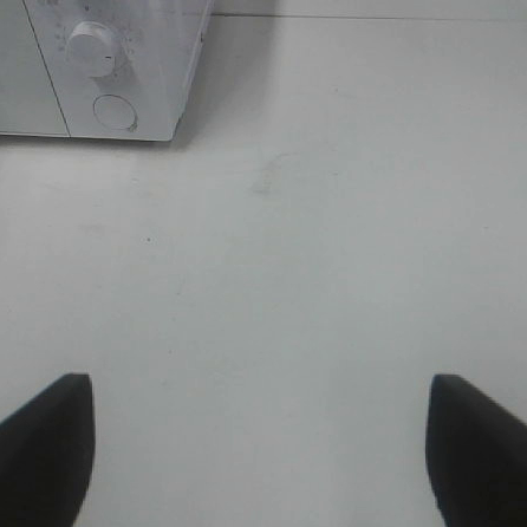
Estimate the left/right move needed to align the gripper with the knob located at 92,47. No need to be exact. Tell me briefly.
Best guess: 5 inches left.
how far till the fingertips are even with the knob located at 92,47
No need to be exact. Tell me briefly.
14 inches forward.
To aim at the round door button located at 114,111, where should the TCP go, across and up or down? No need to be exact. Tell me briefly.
5 inches left and 0 inches up should do it.
